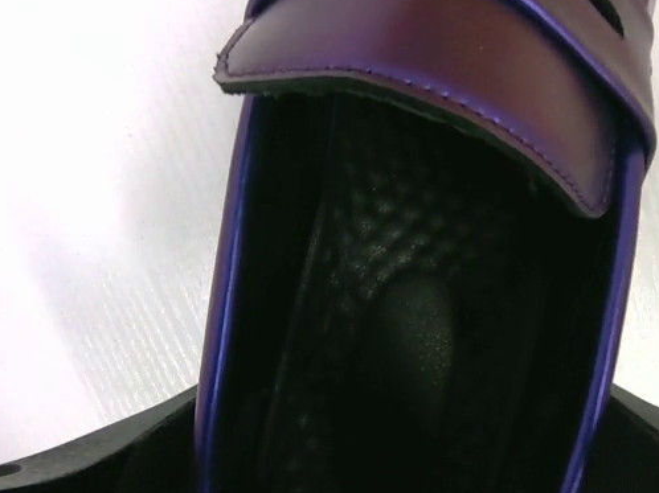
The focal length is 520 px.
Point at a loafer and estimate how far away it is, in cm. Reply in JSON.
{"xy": [425, 229], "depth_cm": 13.1}
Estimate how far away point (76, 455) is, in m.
0.084
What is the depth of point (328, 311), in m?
0.129
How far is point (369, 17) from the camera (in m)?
0.078
